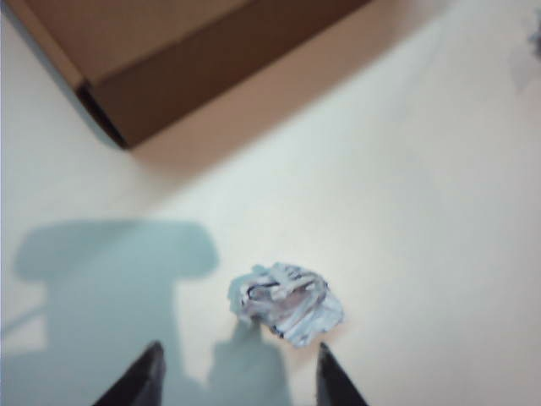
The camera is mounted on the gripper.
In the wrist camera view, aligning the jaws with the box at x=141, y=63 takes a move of 39 mm to the left and 57 mm up.
